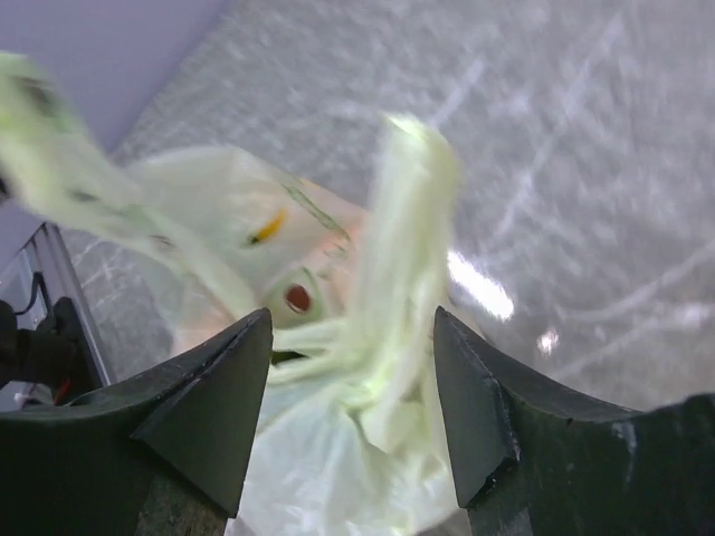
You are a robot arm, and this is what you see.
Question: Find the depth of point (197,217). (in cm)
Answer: about 32.3cm

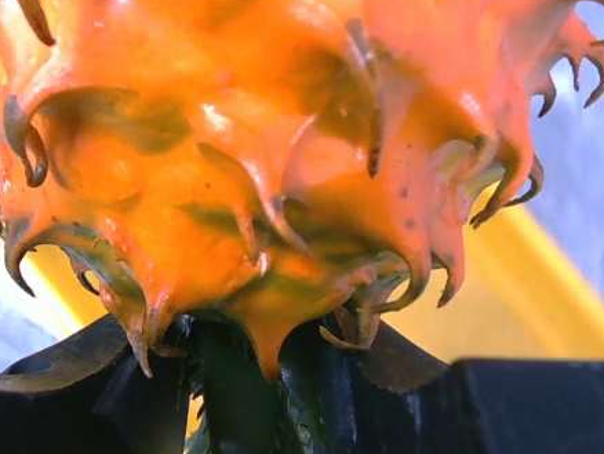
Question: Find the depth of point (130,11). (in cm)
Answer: about 6.6cm

